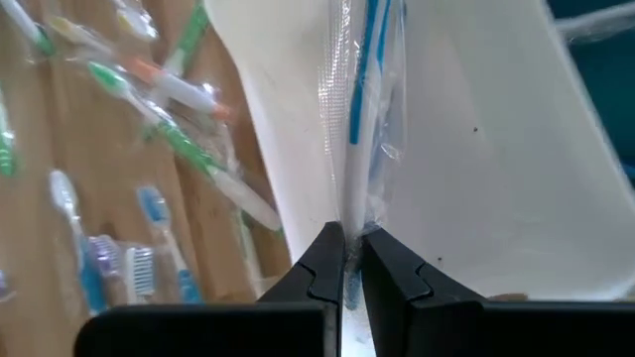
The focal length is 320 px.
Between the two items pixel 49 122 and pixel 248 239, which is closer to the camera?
pixel 248 239

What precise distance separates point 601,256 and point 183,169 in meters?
0.264

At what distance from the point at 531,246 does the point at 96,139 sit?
0.306 meters

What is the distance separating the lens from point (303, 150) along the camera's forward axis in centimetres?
21.4

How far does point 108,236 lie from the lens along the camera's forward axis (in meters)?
0.230

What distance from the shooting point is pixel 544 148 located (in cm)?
19.0

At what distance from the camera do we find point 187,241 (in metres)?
0.221

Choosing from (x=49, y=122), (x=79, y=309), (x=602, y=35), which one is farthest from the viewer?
(x=49, y=122)

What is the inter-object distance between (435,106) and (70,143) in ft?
0.888

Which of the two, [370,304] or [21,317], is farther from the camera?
[21,317]

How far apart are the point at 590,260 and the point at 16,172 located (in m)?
0.400

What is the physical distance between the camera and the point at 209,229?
0.721 feet

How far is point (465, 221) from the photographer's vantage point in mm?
194

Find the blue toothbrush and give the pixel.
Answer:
(364, 89)

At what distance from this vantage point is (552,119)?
190 millimetres

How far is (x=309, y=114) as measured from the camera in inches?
8.55

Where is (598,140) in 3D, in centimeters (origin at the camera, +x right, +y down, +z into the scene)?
(16.0, -2.2, 18.5)

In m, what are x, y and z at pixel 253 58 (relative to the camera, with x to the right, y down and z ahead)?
(-0.047, -0.080, 0.211)

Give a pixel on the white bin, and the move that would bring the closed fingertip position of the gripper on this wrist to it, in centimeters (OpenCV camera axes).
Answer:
(476, 149), offset (8.5, -3.7, 9.0)
